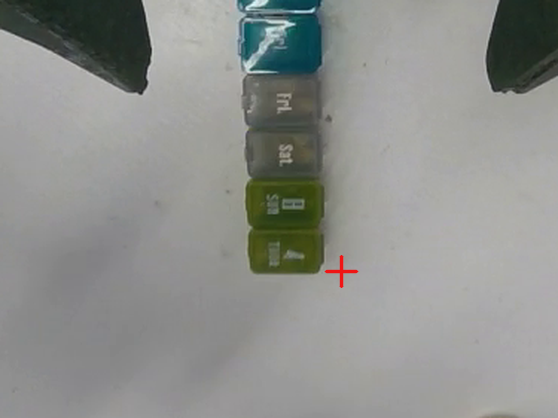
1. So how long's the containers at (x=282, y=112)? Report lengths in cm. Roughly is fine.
4 cm
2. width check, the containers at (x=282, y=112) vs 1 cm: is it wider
Yes
